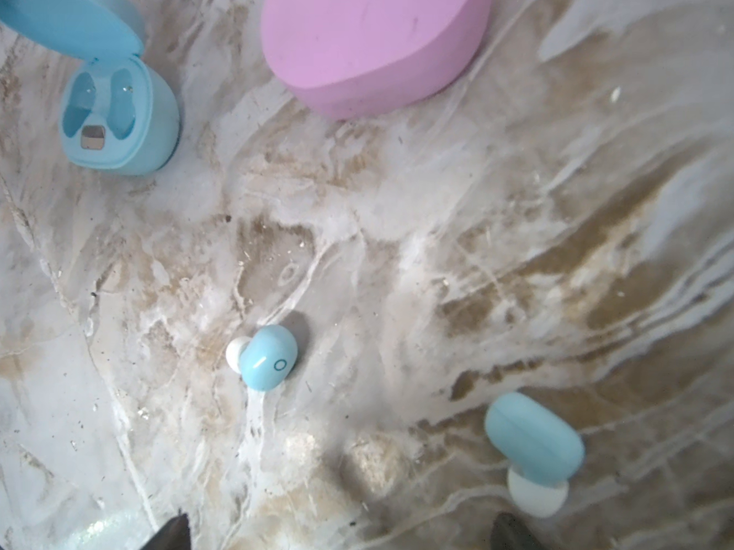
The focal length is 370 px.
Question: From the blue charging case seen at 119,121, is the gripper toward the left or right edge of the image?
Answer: Right

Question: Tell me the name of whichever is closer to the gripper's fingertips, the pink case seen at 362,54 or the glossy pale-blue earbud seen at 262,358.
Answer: The glossy pale-blue earbud

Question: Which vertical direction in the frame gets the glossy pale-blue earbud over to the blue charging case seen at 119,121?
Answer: Up

